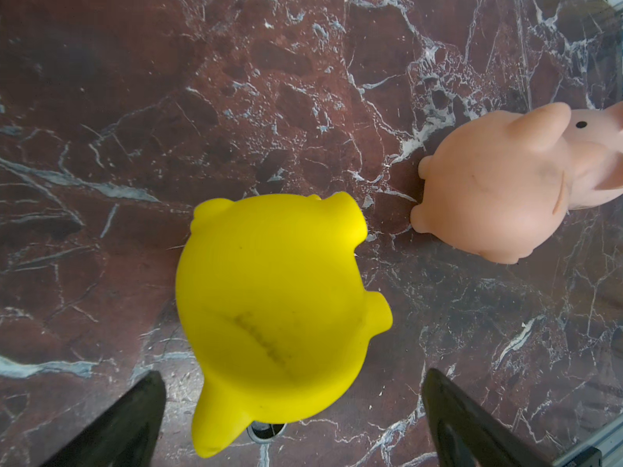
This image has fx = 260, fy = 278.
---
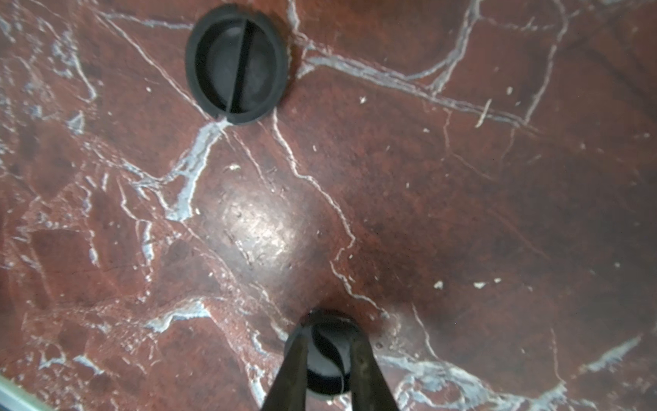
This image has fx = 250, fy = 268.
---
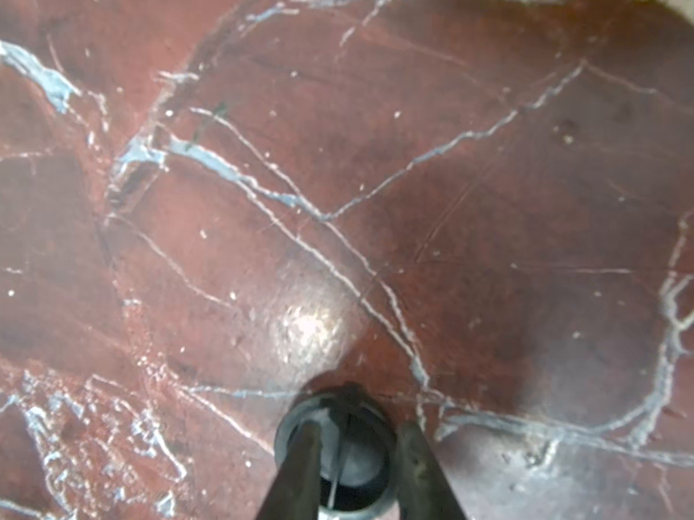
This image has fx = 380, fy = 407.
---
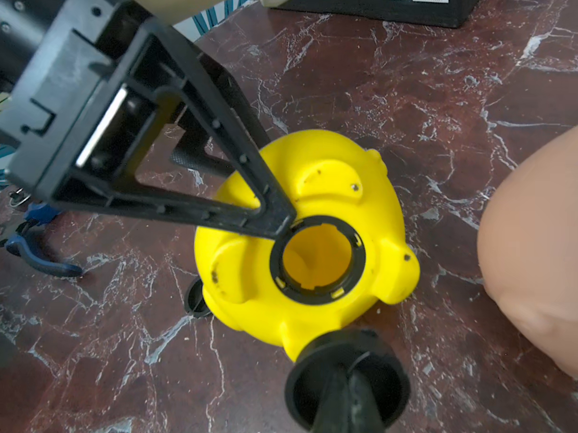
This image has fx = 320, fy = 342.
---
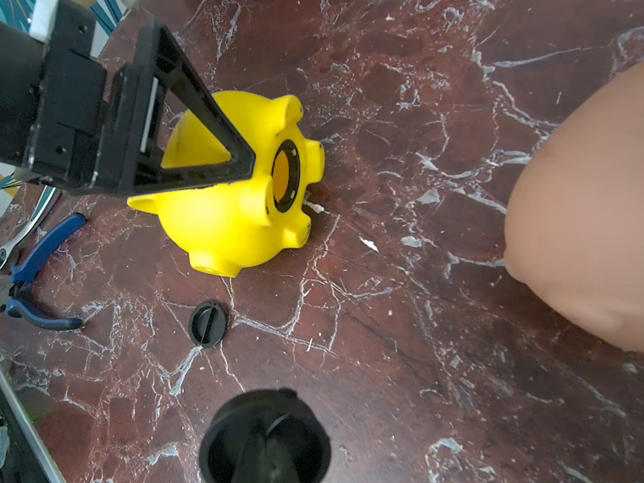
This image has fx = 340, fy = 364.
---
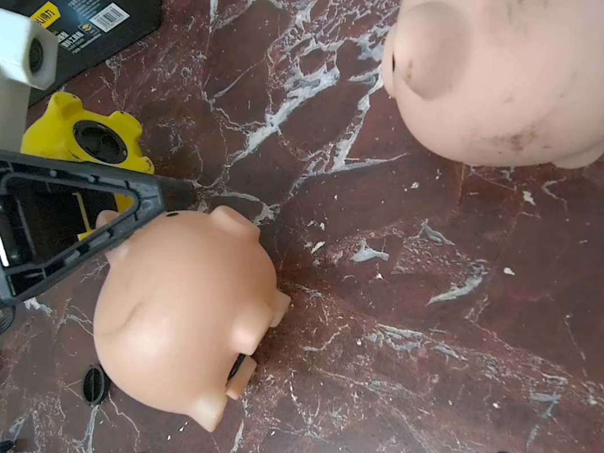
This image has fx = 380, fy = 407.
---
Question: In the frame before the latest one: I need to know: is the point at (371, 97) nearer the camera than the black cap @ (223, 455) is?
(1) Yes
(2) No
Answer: 2

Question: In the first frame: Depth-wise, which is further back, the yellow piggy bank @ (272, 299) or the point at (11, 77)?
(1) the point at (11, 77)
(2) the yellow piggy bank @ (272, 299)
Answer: 1

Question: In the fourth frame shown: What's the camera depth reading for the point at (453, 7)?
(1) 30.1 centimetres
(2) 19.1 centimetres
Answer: 1

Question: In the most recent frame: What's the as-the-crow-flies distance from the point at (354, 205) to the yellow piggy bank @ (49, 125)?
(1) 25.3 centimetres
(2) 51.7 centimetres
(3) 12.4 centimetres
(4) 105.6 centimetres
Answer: 1

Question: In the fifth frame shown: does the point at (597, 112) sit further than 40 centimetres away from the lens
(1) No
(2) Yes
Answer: 1

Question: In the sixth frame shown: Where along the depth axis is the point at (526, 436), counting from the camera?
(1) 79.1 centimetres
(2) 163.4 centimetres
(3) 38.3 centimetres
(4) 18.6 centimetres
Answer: 4

